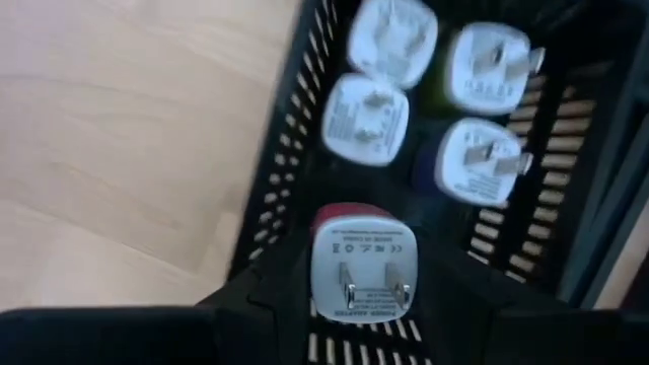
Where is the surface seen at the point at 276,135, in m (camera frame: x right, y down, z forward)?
(-0.016, -0.016, 0.105)

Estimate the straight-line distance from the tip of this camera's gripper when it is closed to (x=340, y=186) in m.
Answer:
0.050

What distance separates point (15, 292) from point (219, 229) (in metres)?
0.100

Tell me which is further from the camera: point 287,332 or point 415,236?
point 415,236

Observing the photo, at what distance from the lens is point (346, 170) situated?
0.154m

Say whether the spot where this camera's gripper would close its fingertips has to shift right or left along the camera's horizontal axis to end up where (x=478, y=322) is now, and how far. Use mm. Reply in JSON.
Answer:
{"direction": "right", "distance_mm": 18}

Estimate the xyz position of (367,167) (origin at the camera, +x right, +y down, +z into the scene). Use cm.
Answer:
(1.9, -0.8, 15.5)

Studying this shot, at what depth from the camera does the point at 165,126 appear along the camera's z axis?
0.152 metres

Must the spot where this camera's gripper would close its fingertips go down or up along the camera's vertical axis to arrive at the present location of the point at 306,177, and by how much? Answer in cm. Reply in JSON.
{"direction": "up", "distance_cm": 2.2}

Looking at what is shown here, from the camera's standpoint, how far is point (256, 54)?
152mm

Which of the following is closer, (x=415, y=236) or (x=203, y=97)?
(x=415, y=236)

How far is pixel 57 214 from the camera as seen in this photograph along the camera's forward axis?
15.2cm

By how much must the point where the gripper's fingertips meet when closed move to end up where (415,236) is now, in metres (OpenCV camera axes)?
(0.016, -0.003, -0.013)

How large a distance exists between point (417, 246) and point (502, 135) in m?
0.063

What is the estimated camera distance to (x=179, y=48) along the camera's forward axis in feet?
0.492

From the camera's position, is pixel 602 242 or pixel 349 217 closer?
pixel 349 217

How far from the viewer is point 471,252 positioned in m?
0.147

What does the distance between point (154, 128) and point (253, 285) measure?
0.118 m

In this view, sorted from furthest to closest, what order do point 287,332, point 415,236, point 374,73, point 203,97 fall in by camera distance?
point 203,97 → point 374,73 → point 415,236 → point 287,332

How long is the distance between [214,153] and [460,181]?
0.109m

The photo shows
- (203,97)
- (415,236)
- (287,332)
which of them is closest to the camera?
(287,332)

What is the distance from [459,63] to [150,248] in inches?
6.19

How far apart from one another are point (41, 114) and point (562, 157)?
221mm

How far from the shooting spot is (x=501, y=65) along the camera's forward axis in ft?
0.397

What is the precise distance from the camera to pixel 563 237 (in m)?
0.112

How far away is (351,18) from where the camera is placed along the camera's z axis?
0.142m

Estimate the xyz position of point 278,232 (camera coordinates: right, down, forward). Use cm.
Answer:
(-2.0, 2.0, 13.8)
